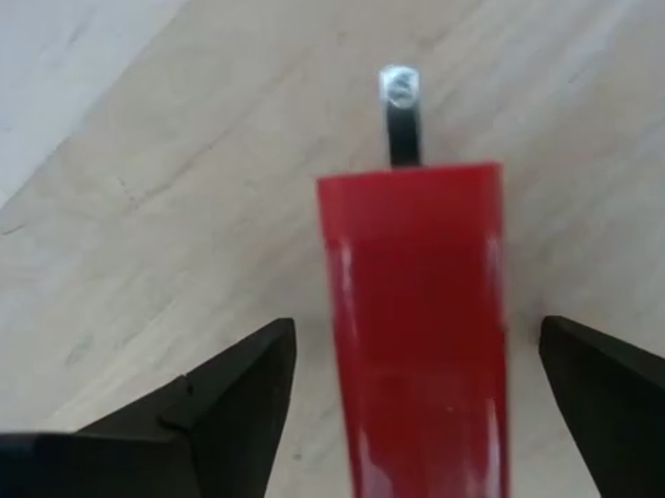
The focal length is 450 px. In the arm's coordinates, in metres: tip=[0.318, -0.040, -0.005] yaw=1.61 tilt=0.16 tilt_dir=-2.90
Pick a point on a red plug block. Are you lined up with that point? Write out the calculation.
Red plug block: pixel (412, 249)
Where the gripper would land: (416, 331)
Gap right in the picture ~ -0.002 m
Gap up in the picture ~ 0.020 m
Picture right, in the arm's axes = (cos(yaw), sin(yaw)) = (cos(1.61), sin(1.61)) = (-0.039, 0.999)
Picture up, in the arm's axes = (-sin(yaw), cos(yaw)) = (-0.999, -0.039)
Move = gap right * picture right + gap up * picture up = -0.002 * (-0.039, 0.999) + 0.020 * (-0.999, -0.039) = (-0.020, -0.003) m
New position = tip + move = (0.318, -0.040) + (-0.020, -0.003) = (0.298, -0.043) m
Distance to move = sqrt((-0.020)**2 + (-0.003)**2) = 0.02022 m
Lined up (within 0.02 m)? 0.02022 >= 0.02, so no
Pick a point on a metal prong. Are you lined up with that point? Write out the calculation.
Metal prong: pixel (399, 116)
Where the gripper would land: (416, 331)
Gap right in the picture ~ -0.005 m
Gap up in the picture ~ 0.051 m
Picture right, in the arm's axes = (cos(yaw), sin(yaw)) = (cos(1.61), sin(1.61)) = (-0.039, 0.999)
Picture up, in the arm's axes = (-sin(yaw), cos(yaw)) = (-0.999, -0.039)
Move = gap right * picture right + gap up * picture up = -0.005 * (-0.039, 0.999) + 0.051 * (-0.999, -0.039) = (-0.051, -0.007) m
New position = tip + move = (0.318, -0.040) + (-0.051, -0.007) = (0.267, -0.047) m
Distance to move = sqrt((-0.051)**2 + (-0.007)**2) = 0.051 m
Lined up (within 0.02 m)? 0.051 >= 0.02, so no
